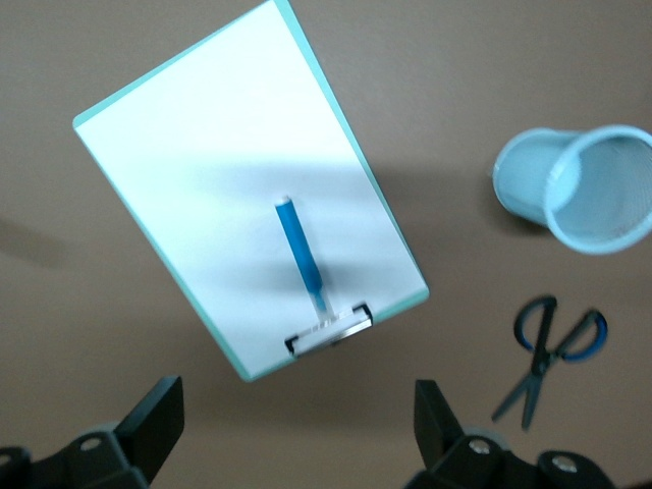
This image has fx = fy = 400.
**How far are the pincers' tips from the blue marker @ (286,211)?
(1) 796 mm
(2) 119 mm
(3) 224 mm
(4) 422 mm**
(3) 224 mm

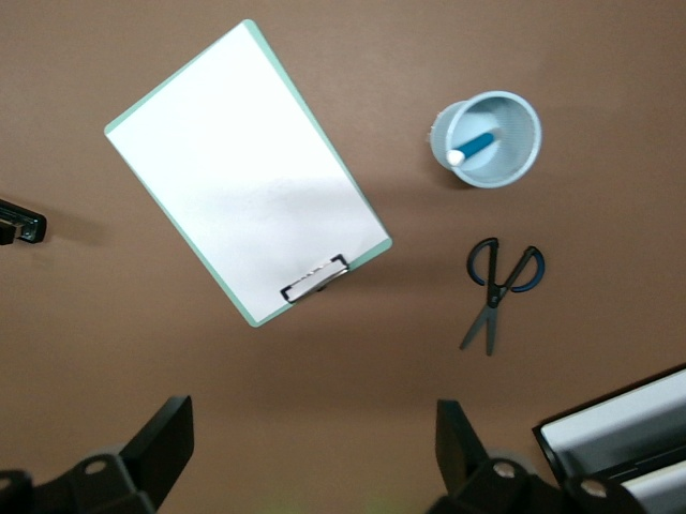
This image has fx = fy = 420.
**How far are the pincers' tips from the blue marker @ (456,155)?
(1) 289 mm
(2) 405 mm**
(1) 289 mm

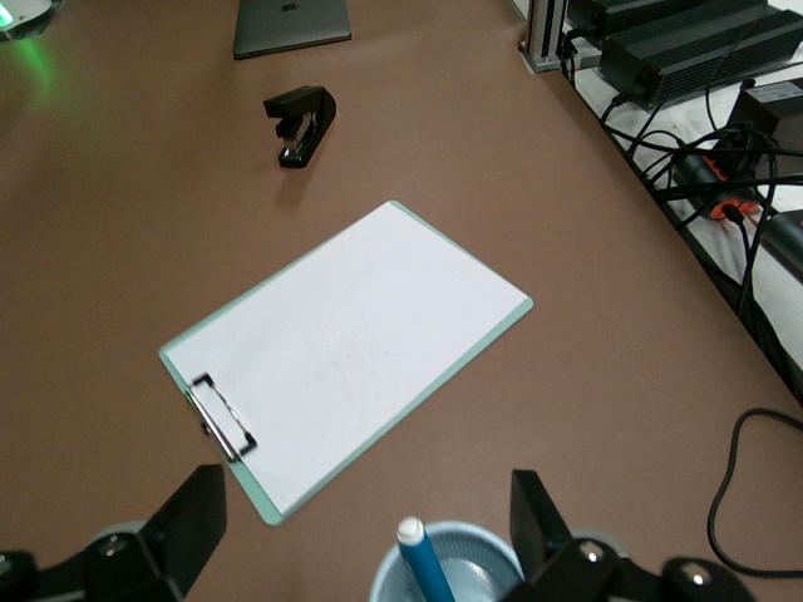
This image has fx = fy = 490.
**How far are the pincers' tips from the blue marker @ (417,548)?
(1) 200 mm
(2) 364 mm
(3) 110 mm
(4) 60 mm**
(3) 110 mm

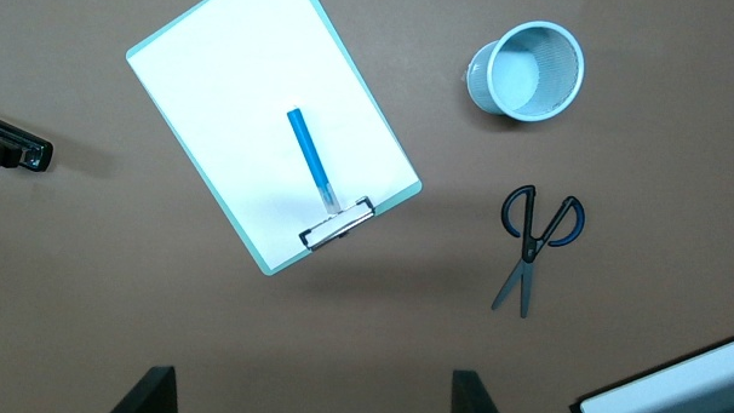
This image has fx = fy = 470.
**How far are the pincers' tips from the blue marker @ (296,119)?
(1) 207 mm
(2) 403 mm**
(2) 403 mm

